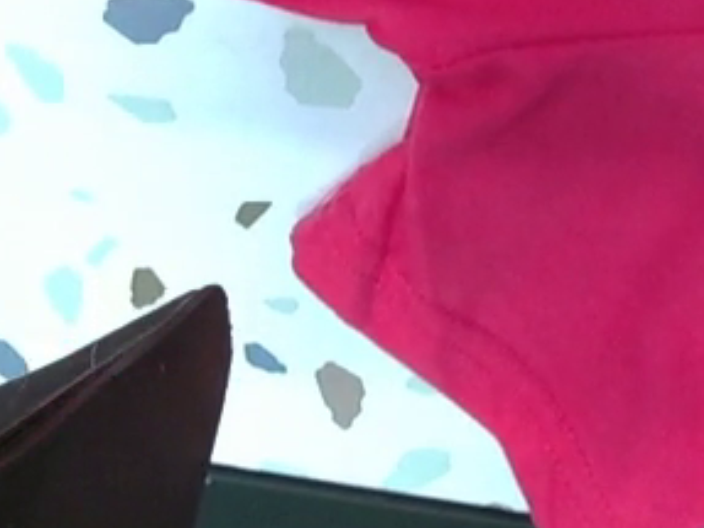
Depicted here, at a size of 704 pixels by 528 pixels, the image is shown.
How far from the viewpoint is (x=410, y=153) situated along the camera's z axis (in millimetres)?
204

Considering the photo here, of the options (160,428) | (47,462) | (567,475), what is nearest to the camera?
(47,462)

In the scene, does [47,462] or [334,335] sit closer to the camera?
[47,462]

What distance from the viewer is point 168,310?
13.7cm

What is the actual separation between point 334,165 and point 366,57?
2.7 cm

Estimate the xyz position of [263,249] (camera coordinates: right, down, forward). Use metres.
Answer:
(-0.020, -0.004, 0.233)

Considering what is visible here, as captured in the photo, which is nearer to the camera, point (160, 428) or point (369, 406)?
point (160, 428)

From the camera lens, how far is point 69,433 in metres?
0.10

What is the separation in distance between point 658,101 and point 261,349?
0.381 feet

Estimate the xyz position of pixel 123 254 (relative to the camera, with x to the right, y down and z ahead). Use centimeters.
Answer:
(-5.3, -0.3, 24.2)

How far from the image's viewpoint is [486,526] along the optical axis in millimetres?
263

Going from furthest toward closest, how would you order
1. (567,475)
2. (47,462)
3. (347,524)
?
(347,524) → (567,475) → (47,462)

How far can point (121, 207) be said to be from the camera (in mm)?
236

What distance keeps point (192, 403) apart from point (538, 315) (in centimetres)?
10.5

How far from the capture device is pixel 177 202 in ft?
0.76

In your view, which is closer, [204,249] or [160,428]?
[160,428]

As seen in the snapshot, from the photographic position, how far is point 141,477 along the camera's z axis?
0.12m

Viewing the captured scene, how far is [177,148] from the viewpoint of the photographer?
0.22m

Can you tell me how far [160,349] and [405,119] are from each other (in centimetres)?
9.7

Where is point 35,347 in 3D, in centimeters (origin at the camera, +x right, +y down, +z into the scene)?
(-7.9, 2.1, 26.4)

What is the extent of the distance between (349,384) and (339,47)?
0.09m

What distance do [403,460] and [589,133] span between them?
0.11 metres

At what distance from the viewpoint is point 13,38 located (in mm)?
218
